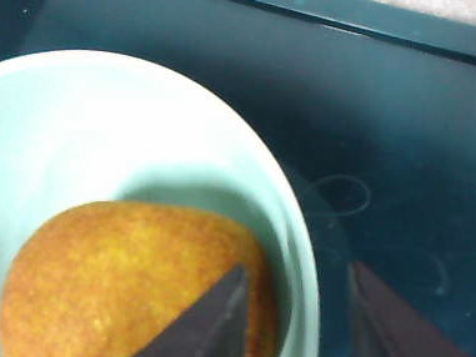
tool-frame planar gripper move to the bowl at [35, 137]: Left: 7.0 centimetres, then up: 2.0 centimetres.
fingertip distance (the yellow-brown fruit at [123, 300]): 3.7 centimetres.
